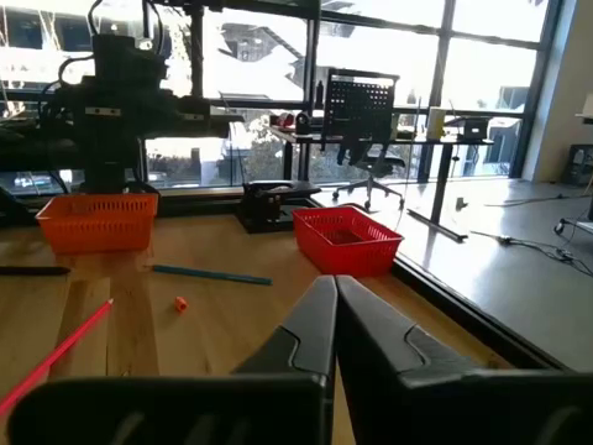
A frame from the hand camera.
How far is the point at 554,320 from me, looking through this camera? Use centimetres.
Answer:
200.2 cm
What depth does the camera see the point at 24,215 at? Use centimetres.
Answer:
63.2 cm
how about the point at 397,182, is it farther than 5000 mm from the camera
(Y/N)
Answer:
N
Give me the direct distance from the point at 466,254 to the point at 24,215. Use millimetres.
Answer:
2732 mm
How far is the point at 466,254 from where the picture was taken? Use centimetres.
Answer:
281.4 cm
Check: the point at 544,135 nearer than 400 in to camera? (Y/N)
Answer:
Y
